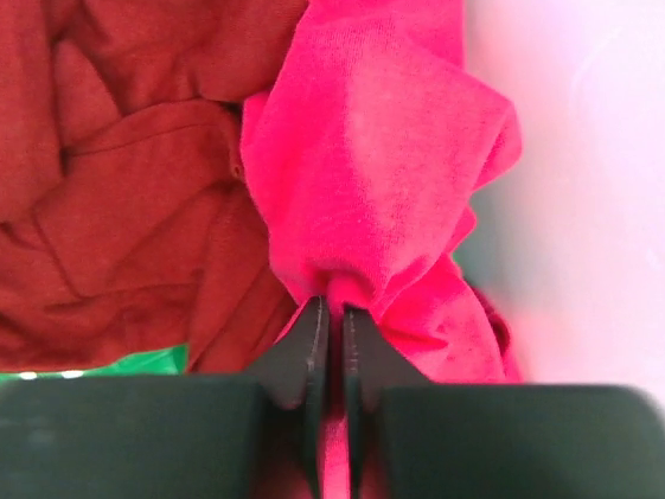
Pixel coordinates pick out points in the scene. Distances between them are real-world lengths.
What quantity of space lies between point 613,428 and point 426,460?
0.53 inches

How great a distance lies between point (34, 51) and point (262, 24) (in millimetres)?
80

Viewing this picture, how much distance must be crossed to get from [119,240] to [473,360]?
15.3cm

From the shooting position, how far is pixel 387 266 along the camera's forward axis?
13.8cm

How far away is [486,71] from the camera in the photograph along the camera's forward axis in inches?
7.27

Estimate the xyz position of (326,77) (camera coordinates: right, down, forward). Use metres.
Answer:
(-0.002, -0.056, 0.151)

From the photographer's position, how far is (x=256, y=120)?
173 mm

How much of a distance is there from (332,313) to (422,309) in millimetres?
43

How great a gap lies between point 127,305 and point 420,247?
0.449 feet

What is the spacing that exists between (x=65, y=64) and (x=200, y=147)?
55mm

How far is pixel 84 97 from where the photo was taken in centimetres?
17.6

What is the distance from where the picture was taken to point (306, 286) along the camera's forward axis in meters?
0.149

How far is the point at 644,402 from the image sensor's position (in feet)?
0.113

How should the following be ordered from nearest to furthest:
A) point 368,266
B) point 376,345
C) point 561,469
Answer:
point 561,469 → point 376,345 → point 368,266

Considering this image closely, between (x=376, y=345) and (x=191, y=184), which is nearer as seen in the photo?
(x=376, y=345)

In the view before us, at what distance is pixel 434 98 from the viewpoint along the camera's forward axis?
0.504 ft

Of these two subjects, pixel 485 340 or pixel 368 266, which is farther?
pixel 485 340

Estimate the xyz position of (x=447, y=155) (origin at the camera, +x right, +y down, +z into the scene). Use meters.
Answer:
(0.038, -0.031, 0.153)

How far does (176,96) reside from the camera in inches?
7.54

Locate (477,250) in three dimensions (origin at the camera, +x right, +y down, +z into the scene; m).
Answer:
(0.071, 0.001, 0.226)

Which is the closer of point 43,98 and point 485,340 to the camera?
point 43,98

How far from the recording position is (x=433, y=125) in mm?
153

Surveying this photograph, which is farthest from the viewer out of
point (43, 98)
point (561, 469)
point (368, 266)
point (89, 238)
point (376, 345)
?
point (89, 238)
